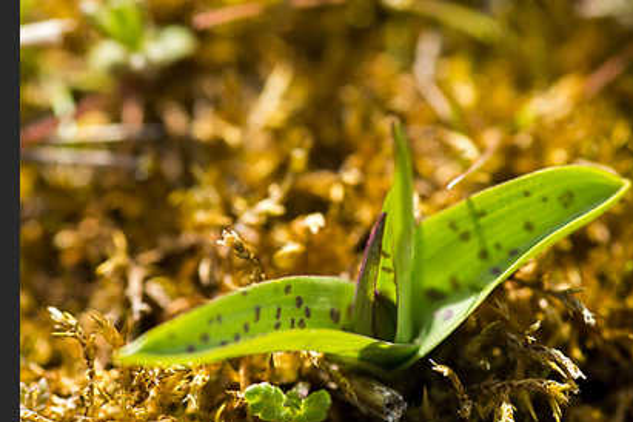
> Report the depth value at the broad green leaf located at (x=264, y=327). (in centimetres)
The camera is 15.5 cm from the broad green leaf located at (x=264, y=327).
